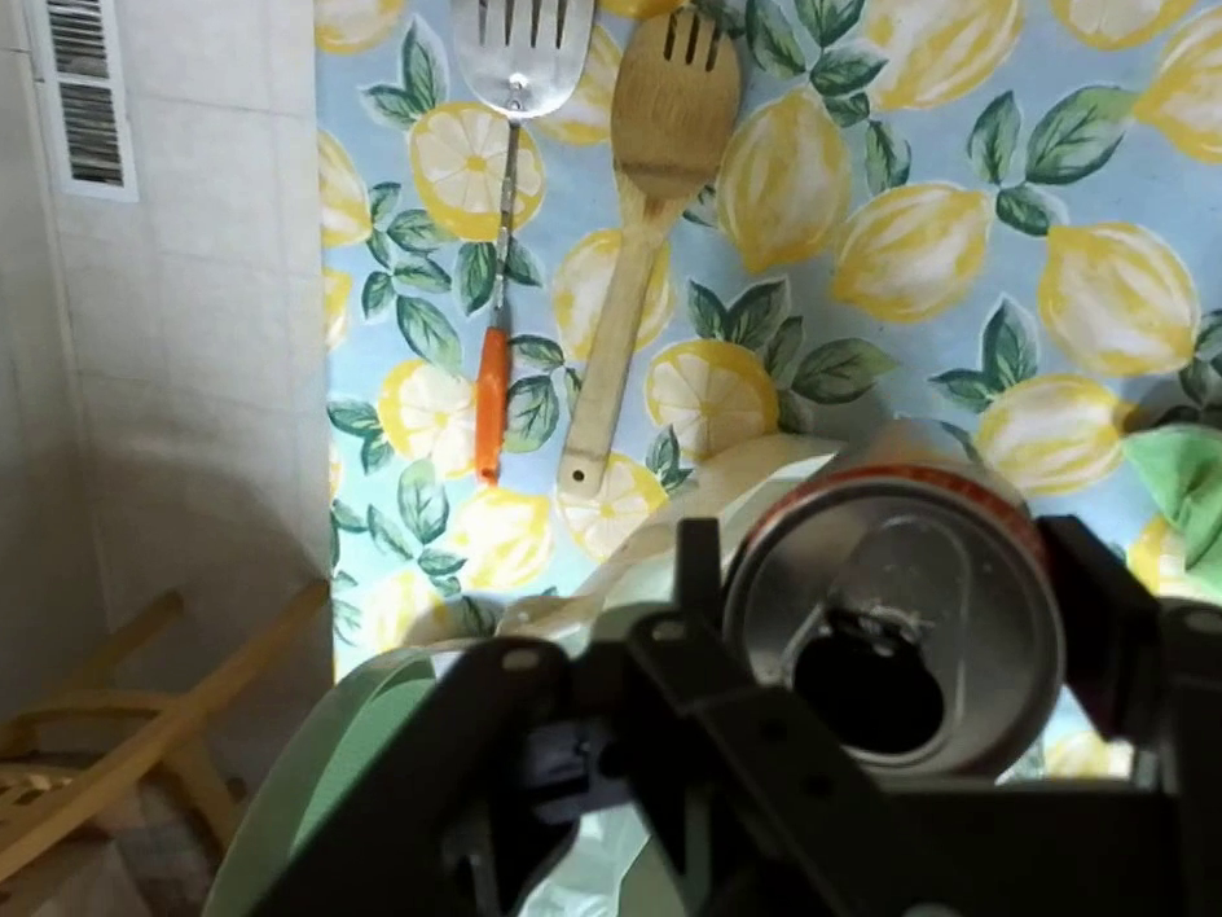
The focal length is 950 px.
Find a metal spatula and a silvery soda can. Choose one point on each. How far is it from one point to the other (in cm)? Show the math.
Metal spatula: pixel (523, 25), depth ≈ 47.7 cm
Silvery soda can: pixel (891, 617), depth ≈ 15.1 cm
Difference in the image plane ≈ 27.2 cm
Depth difference = 47.7 - 15.1 = 32.6 cm
Total distance = √(difference in the image plane² + depth difference²) = √(27.2² + 32.6²) = 42.5 cm
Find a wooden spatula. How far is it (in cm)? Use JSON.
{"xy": [678, 73], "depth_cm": 47.6}
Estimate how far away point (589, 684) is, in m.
0.120
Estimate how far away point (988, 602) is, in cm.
14.8
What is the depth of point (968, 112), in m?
0.462
